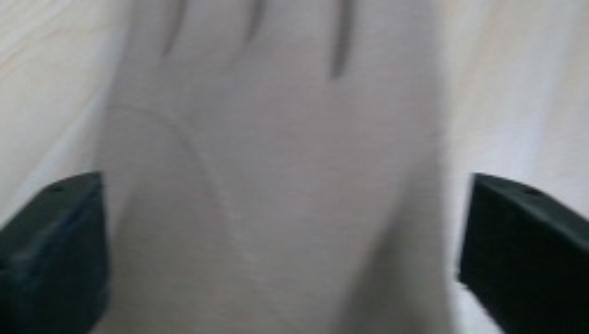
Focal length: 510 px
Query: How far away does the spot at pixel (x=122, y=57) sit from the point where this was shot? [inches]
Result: Looks like 6 inches.
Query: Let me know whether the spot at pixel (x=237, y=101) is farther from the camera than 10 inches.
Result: No
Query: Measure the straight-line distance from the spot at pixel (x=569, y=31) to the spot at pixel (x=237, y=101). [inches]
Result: Roughly 5 inches in a straight line.
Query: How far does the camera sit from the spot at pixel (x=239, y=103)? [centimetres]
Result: Roughly 15 centimetres from the viewpoint.
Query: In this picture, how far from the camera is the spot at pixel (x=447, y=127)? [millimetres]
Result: That's 162 millimetres.
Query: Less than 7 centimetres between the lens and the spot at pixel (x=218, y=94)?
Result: No
